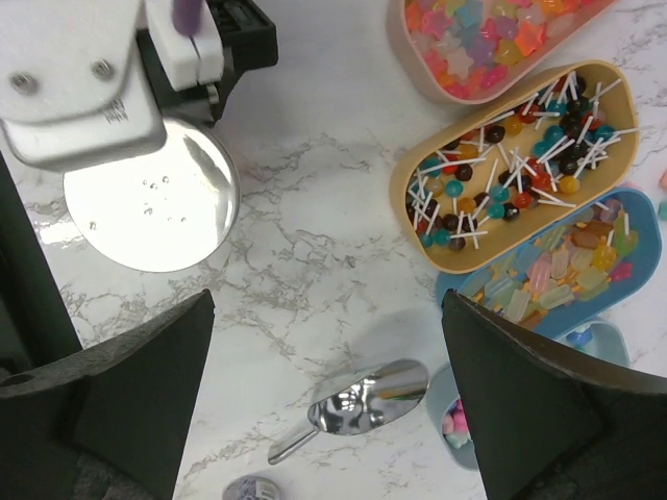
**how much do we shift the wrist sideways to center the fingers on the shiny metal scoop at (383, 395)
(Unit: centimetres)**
right 4

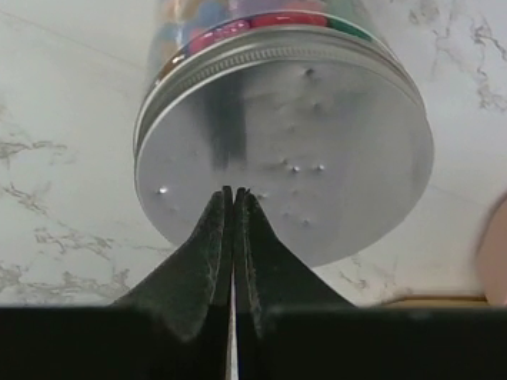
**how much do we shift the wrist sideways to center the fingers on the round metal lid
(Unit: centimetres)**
right 2

